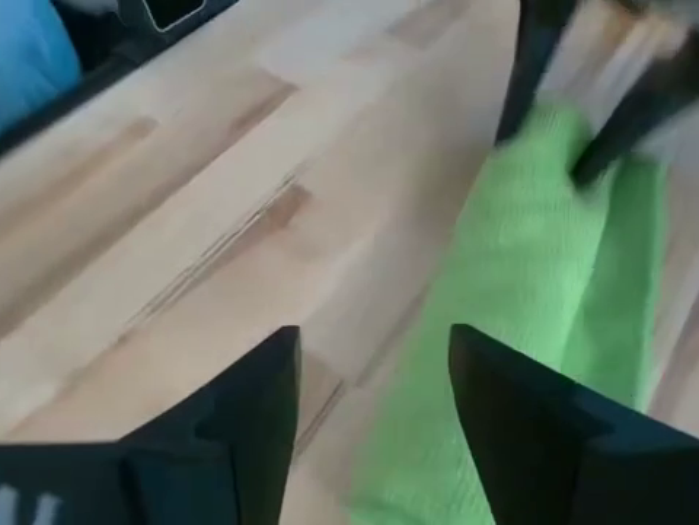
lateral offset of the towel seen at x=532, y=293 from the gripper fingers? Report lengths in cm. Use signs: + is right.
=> 6.3
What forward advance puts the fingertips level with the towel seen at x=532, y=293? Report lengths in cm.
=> 6.7
